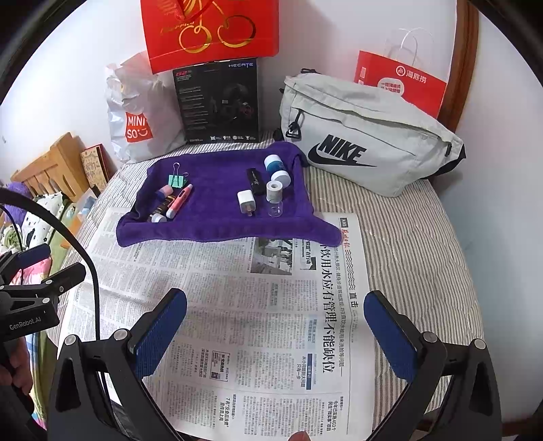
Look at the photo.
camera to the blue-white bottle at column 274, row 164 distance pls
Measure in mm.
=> 398 mm
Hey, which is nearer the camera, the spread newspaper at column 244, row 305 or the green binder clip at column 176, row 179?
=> The spread newspaper
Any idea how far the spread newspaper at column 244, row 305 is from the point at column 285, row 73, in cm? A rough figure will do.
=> 54 cm
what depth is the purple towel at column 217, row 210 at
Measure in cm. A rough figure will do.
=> 37 cm
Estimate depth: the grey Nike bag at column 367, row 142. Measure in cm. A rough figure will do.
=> 34 cm
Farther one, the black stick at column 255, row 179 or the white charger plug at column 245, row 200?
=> The black stick
